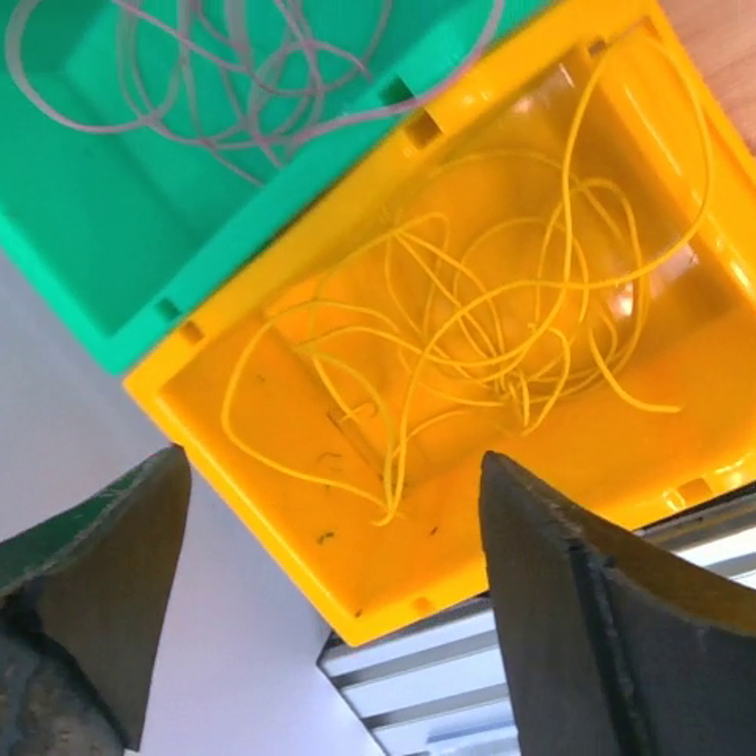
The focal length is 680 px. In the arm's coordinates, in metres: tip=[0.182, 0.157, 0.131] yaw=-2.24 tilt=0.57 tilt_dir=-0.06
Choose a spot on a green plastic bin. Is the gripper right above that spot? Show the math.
Green plastic bin: at (118, 213)
Where the gripper would land: (447, 304)
Gap right in the picture ≈ -0.117 m
Gap up in the picture ≈ 0.030 m
Picture right, in the arm's axes = (cos(yaw), sin(yaw)) = (cos(-2.24), sin(-2.24)) = (-0.620, -0.784)
Picture up, in the arm's axes = (-sin(yaw), cos(yaw)) = (0.784, -0.620)
Move = gap right · picture right + gap up · picture up = -0.117 · (-0.620, -0.784) + 0.030 · (0.784, -0.620) = (0.096, 0.073) m
Goal = tip + move = (0.182, 0.157) + (0.096, 0.073) = (0.278, 0.230) m
Length of the move = √(0.096² + 0.073²) = 0.121 m
Lined up (within 0.02 m)? 0.121 ≥ 0.02, so no
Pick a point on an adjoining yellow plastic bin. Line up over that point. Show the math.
Adjoining yellow plastic bin: at (676, 394)
Where the gripper would land: (447, 304)
Gap right in the picture ≈ 0.078 m
Gap up in the picture ≈ -0.012 m
Picture right, in the arm's axes = (cos(yaw), sin(yaw)) = (cos(-2.24), sin(-2.24)) = (-0.620, -0.784)
Picture up, in the arm's axes = (-sin(yaw), cos(yaw)) = (0.784, -0.620)
Move = gap right · picture right + gap up · picture up = 0.078 · (-0.620, -0.784) + (-0.012) · (0.784, -0.620) = (-0.058, -0.054) m
Goal = tip + move = (0.182, 0.157) + (-0.058, -0.054) = (0.124, 0.103) m
Length of the move = √((-0.058)² + (-0.054)²) = 0.079 m
Already lined up (within 0.02 m)? 0.079 ≥ 0.02, so no
